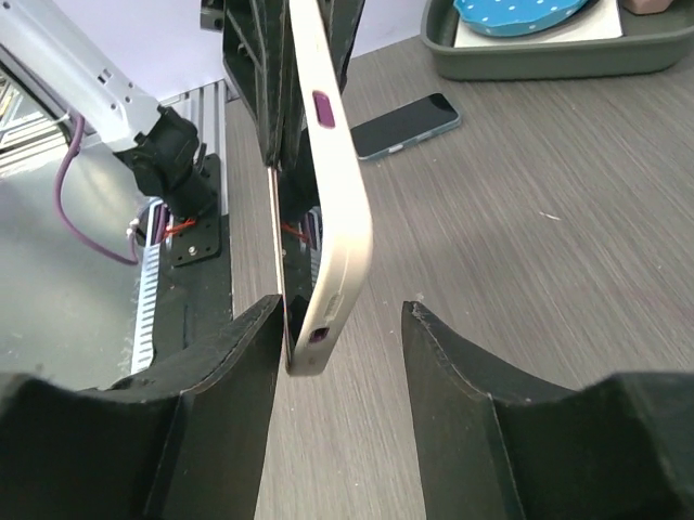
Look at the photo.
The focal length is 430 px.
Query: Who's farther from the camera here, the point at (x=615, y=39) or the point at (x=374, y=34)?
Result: the point at (x=374, y=34)
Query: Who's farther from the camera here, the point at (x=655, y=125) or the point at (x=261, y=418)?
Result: the point at (x=655, y=125)
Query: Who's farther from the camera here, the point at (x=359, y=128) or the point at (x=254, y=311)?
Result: the point at (x=359, y=128)
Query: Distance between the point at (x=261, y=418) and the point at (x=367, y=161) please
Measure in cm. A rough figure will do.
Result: approximately 49 cm
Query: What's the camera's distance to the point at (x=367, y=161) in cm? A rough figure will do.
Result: approximately 57 cm
